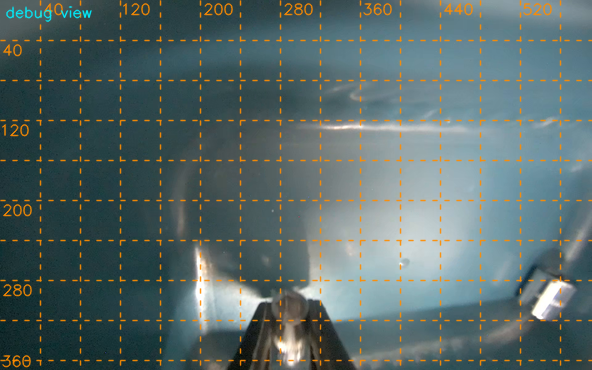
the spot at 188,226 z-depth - 8.7 cm
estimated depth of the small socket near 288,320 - 8.2 cm
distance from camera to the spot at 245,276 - 10.0 cm
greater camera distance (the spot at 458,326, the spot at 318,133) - the spot at 458,326
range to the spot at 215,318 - 10.6 cm
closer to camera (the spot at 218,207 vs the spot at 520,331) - the spot at 218,207
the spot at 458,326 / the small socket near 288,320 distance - 13.3 cm
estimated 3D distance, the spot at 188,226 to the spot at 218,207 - 1.5 cm
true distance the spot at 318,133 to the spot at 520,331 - 18.9 cm
